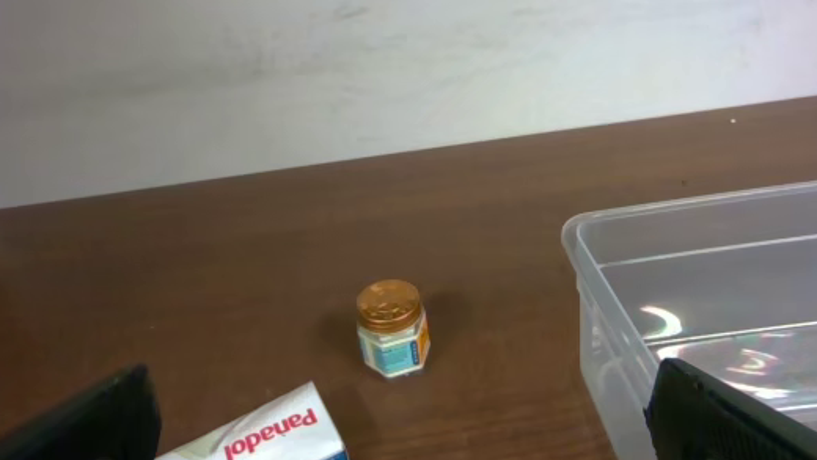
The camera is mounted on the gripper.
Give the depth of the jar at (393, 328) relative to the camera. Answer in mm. 305 millimetres
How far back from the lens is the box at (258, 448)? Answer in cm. 25.9 centimetres
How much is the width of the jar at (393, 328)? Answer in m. 0.044 metres
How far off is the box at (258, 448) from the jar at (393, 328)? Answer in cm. 9.6 centimetres
